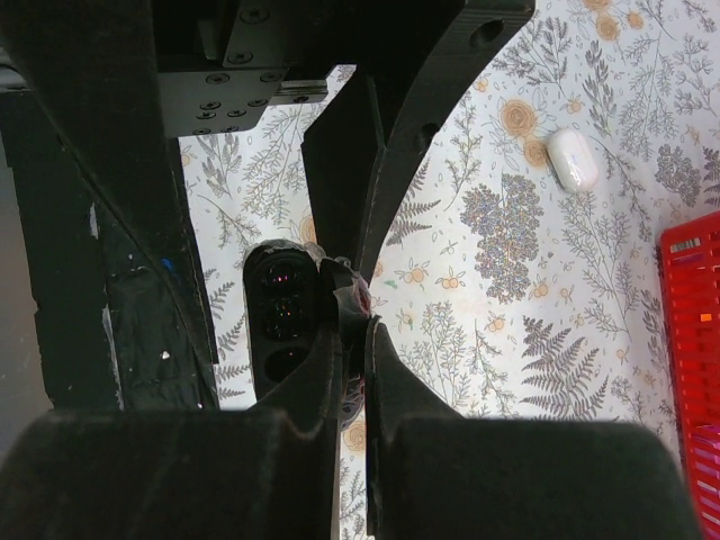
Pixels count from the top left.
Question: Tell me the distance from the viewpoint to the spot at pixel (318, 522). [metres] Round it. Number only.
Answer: 0.07

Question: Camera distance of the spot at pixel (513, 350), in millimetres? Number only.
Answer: 433

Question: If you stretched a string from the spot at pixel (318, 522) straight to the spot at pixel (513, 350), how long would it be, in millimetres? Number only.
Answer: 401

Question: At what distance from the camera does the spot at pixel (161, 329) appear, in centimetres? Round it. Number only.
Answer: 38

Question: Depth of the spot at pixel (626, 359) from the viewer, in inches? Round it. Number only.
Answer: 18

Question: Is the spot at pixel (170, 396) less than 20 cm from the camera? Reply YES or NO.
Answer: NO

